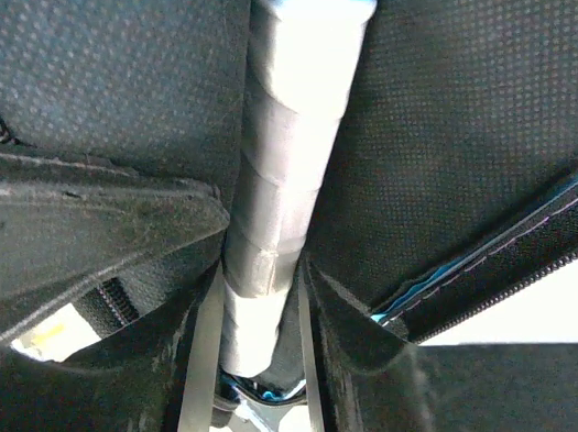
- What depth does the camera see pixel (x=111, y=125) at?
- Close to 62 mm.
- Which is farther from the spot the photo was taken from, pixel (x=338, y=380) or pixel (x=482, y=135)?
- The more distant is pixel (x=482, y=135).
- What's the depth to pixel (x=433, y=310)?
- About 135 mm.
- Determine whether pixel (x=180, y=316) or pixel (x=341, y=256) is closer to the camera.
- Looks like pixel (x=180, y=316).
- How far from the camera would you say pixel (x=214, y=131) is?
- Approximately 73 mm.
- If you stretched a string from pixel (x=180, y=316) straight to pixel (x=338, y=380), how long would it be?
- About 45 mm.
